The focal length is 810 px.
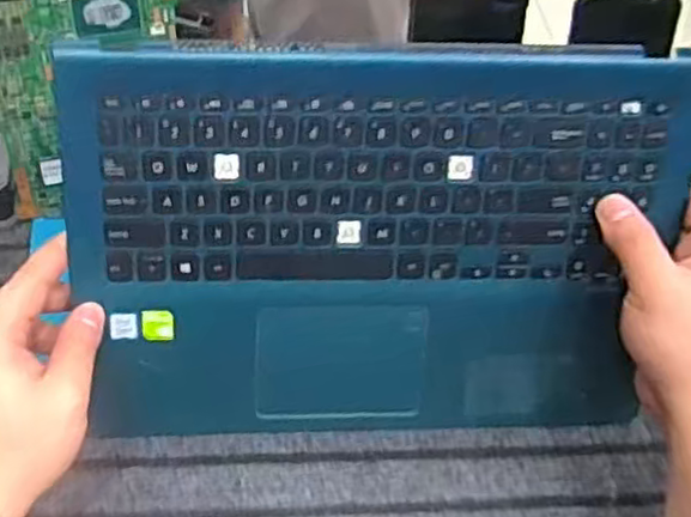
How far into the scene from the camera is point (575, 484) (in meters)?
0.519

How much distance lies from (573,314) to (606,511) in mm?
125

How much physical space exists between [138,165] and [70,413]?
140 millimetres

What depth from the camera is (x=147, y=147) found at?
1.444ft

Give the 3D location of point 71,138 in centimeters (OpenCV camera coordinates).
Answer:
(-14.9, -6.4, 43.1)

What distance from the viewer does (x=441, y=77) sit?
1.513 feet

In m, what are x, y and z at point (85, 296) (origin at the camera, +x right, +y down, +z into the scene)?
(-0.151, 0.022, 0.454)

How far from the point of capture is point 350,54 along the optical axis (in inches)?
17.77

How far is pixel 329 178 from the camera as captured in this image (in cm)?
46.3

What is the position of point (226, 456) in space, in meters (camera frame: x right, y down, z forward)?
(-0.075, 0.125, 0.492)

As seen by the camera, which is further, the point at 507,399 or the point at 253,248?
the point at 507,399

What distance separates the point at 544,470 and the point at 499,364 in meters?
0.075

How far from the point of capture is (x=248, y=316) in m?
0.480

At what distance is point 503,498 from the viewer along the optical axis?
50.5cm

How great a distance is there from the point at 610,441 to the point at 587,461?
0.023m

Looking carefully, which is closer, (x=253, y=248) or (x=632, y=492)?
(x=253, y=248)

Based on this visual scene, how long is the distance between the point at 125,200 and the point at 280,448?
0.599ft

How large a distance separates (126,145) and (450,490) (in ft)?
0.933

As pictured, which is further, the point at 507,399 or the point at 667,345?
the point at 507,399

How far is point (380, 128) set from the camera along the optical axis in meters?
0.462

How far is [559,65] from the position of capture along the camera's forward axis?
47.0 centimetres
